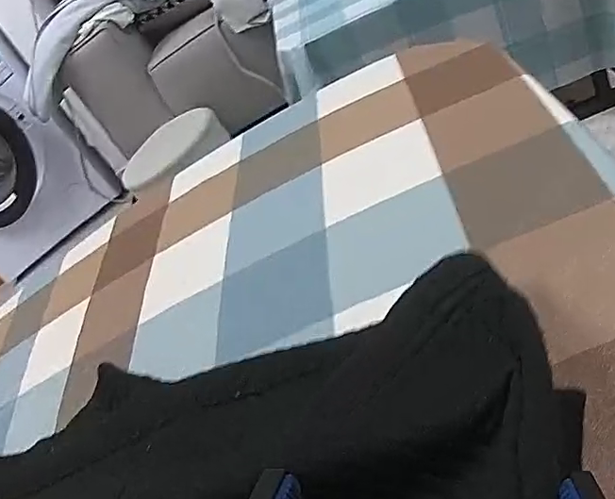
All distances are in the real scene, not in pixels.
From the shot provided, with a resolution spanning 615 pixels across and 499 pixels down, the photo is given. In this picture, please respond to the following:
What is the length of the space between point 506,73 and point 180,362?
265mm

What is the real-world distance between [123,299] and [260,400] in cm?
22.0

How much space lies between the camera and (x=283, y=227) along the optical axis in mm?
350

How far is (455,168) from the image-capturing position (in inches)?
11.79

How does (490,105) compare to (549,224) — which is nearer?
(549,224)

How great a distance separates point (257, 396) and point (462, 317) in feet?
0.315

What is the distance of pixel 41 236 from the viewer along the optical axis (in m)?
2.166

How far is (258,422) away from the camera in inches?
8.59

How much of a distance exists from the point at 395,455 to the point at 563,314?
95mm

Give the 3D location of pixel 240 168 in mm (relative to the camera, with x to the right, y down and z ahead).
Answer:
(-54, -64, 446)

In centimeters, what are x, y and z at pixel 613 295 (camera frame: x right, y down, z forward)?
(11.3, 1.5, 19.1)

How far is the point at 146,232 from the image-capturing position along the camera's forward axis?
467mm

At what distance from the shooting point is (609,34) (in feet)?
3.058

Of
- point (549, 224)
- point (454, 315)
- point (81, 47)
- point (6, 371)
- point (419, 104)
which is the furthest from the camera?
point (81, 47)

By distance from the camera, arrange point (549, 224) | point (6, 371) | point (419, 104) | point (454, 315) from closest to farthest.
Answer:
1. point (454, 315)
2. point (549, 224)
3. point (419, 104)
4. point (6, 371)

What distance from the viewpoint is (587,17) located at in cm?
91.9

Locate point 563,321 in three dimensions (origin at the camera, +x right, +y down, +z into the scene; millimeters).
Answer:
(94, 25, 196)

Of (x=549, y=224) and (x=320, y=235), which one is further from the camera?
(x=320, y=235)

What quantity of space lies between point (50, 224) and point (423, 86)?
2.076m

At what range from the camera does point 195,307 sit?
34.5cm

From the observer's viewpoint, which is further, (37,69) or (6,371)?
(37,69)

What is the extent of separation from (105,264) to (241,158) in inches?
5.80

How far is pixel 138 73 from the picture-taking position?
66.75 inches
